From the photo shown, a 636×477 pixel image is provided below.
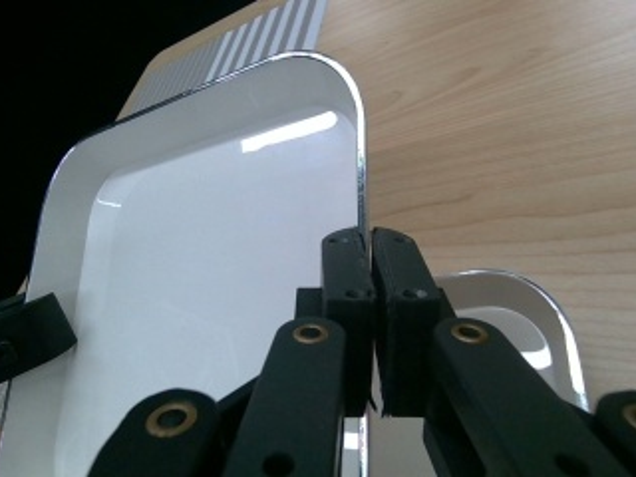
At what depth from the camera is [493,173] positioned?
215mm

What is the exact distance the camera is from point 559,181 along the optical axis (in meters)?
0.194

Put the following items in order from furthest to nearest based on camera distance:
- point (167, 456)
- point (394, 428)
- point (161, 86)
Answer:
point (161, 86), point (394, 428), point (167, 456)

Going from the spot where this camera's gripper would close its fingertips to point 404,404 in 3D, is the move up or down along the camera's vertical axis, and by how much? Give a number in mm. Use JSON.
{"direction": "down", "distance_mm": 24}

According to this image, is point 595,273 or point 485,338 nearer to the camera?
point 485,338

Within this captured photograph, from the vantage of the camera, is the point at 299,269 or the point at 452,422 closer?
the point at 452,422

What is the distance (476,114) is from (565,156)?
0.059 meters

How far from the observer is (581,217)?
0.180m

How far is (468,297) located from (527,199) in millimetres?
60

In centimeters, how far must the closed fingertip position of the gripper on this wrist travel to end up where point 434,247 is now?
11.0

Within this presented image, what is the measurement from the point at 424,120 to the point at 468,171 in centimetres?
5.4

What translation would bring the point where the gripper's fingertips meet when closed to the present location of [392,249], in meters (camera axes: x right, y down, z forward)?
(0.004, -0.004, -0.019)

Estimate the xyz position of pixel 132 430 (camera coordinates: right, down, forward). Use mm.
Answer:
(-22, 23, 52)

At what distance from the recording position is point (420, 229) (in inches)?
8.74

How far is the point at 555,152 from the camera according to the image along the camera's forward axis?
7.96 inches

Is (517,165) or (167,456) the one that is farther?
(517,165)

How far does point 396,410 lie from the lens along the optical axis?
78 millimetres

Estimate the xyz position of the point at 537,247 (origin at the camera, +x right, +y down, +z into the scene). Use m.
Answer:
(0.095, 0.004, 0.184)

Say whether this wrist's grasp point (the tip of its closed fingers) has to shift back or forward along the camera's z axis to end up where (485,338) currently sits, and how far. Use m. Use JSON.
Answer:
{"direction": "back", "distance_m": 0.044}

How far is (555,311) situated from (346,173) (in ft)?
0.283

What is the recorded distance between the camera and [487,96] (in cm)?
24.3

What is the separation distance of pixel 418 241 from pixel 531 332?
0.074 metres

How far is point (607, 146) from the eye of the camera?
0.622 ft

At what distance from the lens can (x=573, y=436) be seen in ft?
0.158

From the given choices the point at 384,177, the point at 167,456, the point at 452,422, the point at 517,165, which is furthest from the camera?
the point at 384,177

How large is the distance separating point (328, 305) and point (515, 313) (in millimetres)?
118

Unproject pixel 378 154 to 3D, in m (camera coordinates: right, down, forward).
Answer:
(0.038, -0.053, 0.268)
